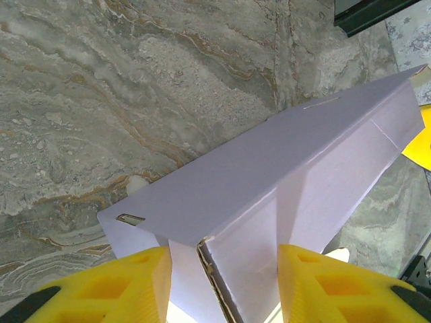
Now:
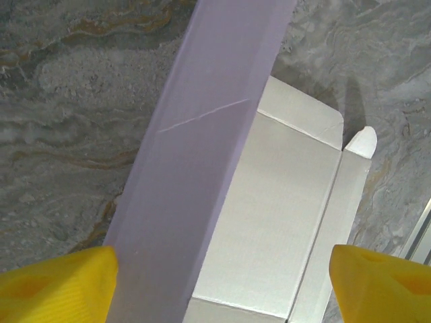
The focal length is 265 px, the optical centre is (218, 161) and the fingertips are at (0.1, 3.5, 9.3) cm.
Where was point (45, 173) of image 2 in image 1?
[89, 110]
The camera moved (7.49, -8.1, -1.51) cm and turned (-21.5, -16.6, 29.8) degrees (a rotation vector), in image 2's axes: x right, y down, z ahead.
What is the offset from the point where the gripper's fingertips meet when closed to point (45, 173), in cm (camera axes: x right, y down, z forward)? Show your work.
In image 1: (89, 110)
Lens distortion: small
With the camera's turn undone = (89, 110) rotated by (21.5, 16.6, -29.8) degrees = (131, 66)
Disparity in y = 66 − 173 = -107 px
Pixels from centre = 66 − 161 = -95 px
Depth = (focal length × move down − pixels from centre × move ahead) / disparity = (265 × (-8.1) − (-95) × (-1.51)) / (-107) = (-2146.5 − 143.45) / (-107) = -2289.95 / (-107) = 21.4 cm
Right of the camera ≈ -14.2 cm
Down from the camera ≈ 1.0 cm
From the fingertips = (right, down, depth) − fingertips = (-14.2, 1.0, 21.4) − (0.1, 3.5, 9.3) = (-14.3, -2.5, 12.1) cm
If I closed now, would that point be between the fingertips? no
